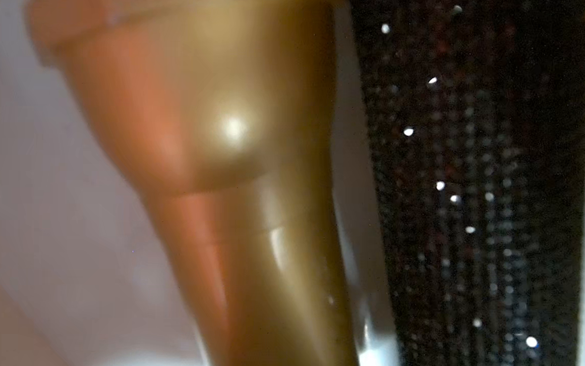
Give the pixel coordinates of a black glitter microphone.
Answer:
(478,227)

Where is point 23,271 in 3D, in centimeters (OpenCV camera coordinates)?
(-7.7, 2.4, 9.7)

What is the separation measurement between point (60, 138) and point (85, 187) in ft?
0.043

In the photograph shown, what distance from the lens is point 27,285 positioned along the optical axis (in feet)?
0.322

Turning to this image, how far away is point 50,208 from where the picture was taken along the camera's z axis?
95mm

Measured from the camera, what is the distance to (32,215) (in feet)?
0.310

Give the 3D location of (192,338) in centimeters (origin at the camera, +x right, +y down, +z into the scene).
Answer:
(-3.1, 4.6, 10.4)

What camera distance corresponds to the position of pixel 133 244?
0.321 ft

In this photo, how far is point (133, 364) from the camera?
10.5 cm

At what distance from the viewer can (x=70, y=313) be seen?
101 millimetres

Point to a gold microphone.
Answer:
[229,176]

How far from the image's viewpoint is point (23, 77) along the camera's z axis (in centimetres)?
8.8

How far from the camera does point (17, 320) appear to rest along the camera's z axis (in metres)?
0.097
